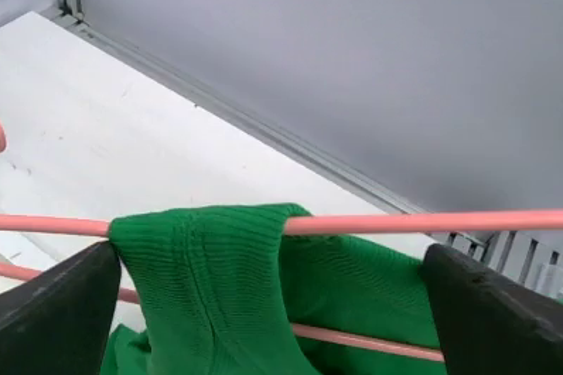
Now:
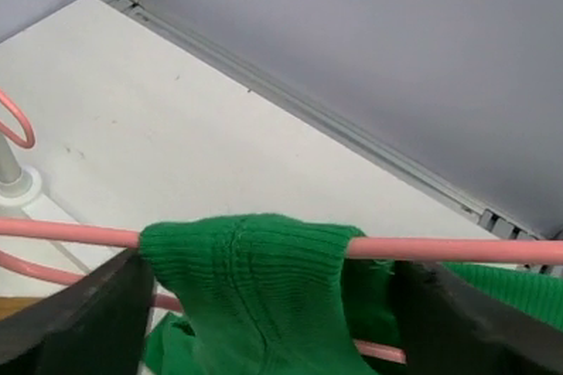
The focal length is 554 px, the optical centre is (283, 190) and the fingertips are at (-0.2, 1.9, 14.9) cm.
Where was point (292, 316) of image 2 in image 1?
[238, 299]
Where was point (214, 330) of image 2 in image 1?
[169, 323]
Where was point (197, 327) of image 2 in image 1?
[152, 326]
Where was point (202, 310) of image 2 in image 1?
[159, 300]
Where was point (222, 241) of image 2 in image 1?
[182, 222]
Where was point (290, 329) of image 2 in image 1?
[237, 315]
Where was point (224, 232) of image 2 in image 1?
[183, 216]
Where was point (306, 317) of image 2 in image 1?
[250, 300]
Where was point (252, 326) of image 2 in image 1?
[203, 313]
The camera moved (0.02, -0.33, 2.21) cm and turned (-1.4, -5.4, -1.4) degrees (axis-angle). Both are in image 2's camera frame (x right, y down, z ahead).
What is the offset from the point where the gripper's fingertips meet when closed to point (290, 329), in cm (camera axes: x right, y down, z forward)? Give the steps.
Match in image 1: (237, 315)
Lens distortion: small
Without the rotation = (237, 315) rotated by (1.4, 5.4, 1.4) degrees = (287, 300)
Parallax in y = 300 - 329 = -29 px
Pixels from centre = 300 - 190 = 110 px
Depth = (focal length * move down - pixels from centre * move ahead) / parallax = (554 * (-0.33) - 110 * 2.21) / (-29) = (-182.82 - 243.1) / (-29) = -425.92 / (-29) = 14.7 cm
Right of the camera = (x - centre x) * depth / focal length = (290 - 283) * 14.7 / 554 = 0.2 cm
Down from the camera = (y - centre y) * depth / focal length = (329 - 190) * 14.7 / 554 = 3.7 cm
Offset = (right, down, depth) - fingertips = (0.2, 3.7, 14.7) - (-0.2, 1.9, 14.9) = (0.4, 1.8, -0.2) cm
Between the fingers? yes
